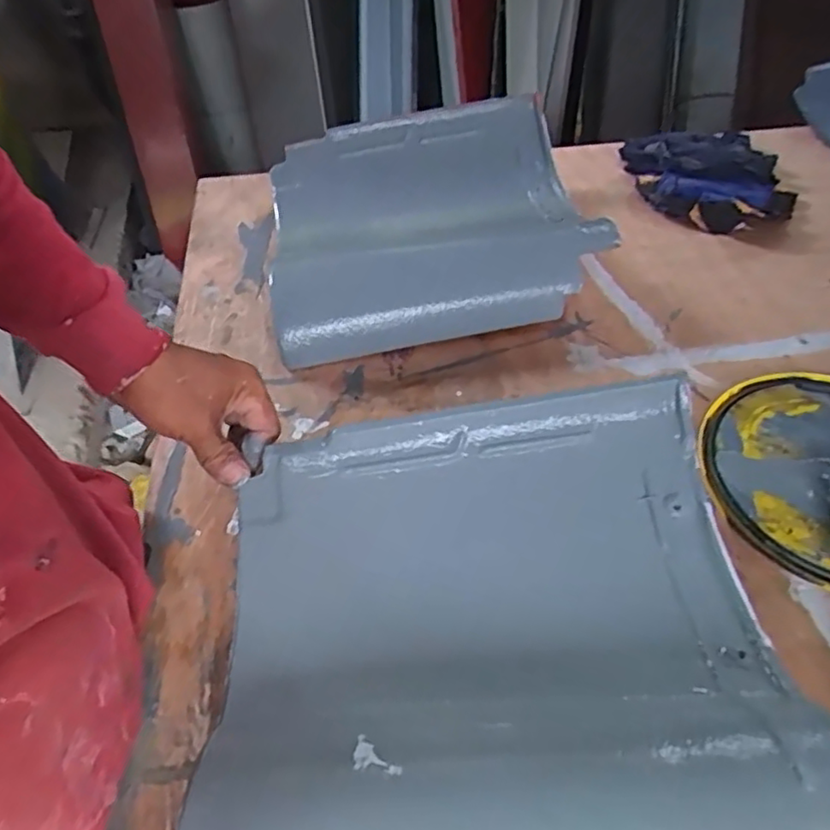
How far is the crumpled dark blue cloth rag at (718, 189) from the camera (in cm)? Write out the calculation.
Edge pixels: (642, 197), (795, 193)
True size ≈ 17.6 cm
Apparent size = √((795 − 642)² + (197 − 193)²) = 153 px
Focal length ≈ 650 px
Distance from the camera = focal length × true size / apparent size = 650 × 17.6 / 153 = 74.8 cm
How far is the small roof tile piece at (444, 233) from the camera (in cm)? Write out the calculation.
Edge pixels: (269, 292), (616, 226)
True size ≈ 36.4 cm
Apparent size = √((616 − 269)² + (292 − 226)²) = 353 px
Distance from the camera = focal length × true size / apparent size = 650 × 36.4 / 353 = 67.0 cm
